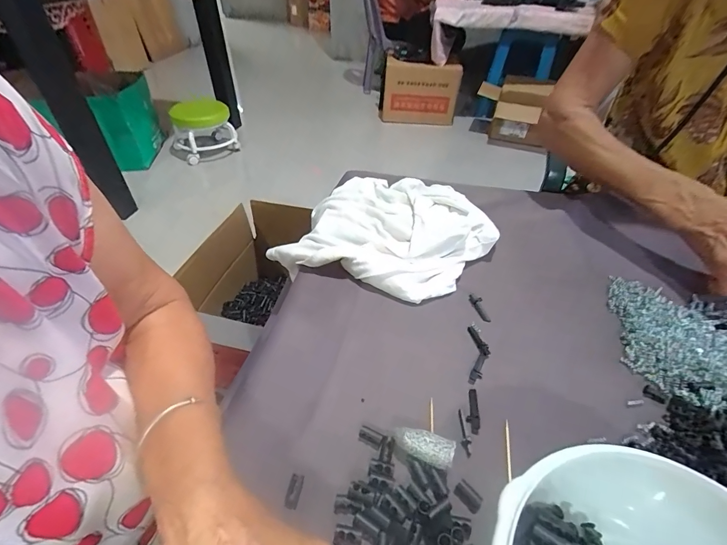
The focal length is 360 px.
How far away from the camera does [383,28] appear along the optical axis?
201.0cm

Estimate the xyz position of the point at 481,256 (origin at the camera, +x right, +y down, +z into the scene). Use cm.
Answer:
(14.3, -1.9, 43.7)

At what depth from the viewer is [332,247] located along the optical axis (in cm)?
43.5

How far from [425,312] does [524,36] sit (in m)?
1.722

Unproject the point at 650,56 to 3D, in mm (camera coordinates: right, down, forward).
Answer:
(350, -263, 441)

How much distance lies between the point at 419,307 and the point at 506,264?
0.418ft

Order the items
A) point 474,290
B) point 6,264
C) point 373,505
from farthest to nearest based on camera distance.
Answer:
point 474,290, point 373,505, point 6,264

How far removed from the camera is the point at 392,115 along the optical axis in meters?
2.014

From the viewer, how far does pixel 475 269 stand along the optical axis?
0.429 meters

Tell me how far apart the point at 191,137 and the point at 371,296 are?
60.10 inches

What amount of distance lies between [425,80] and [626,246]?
163.0 cm

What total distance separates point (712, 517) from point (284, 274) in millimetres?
921

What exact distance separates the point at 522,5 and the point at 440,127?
0.630 metres

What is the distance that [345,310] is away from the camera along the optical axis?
0.384 metres

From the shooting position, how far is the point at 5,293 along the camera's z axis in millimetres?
167

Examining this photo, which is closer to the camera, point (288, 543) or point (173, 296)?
point (288, 543)

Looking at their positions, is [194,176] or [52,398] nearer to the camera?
[52,398]

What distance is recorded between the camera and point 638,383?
319 millimetres

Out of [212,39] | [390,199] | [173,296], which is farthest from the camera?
[212,39]

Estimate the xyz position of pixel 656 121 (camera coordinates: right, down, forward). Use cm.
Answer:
(37.8, -19.5, 46.6)

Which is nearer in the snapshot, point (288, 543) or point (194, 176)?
point (288, 543)

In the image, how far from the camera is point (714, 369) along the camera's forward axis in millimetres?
312

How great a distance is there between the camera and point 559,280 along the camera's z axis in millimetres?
418
